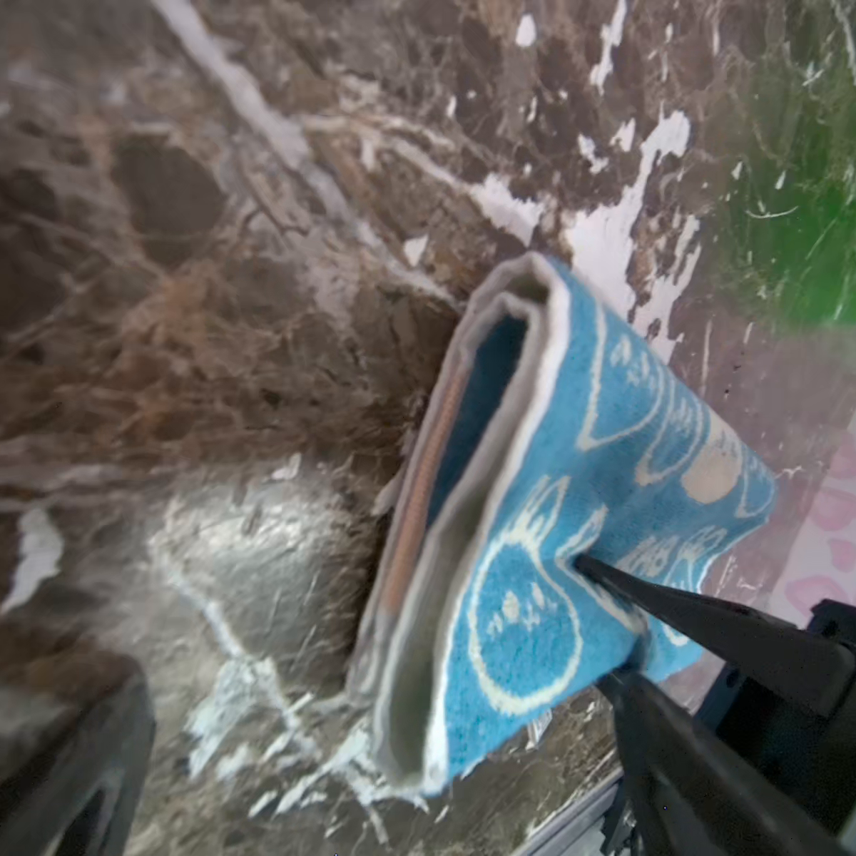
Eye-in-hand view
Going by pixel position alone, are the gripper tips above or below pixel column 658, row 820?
above
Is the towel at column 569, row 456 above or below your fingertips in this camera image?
above
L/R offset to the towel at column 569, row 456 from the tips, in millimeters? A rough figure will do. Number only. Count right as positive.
55
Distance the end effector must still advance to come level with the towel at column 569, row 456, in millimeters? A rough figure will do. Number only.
55
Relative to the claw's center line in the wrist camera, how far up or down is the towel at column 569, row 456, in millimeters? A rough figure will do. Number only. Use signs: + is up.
20
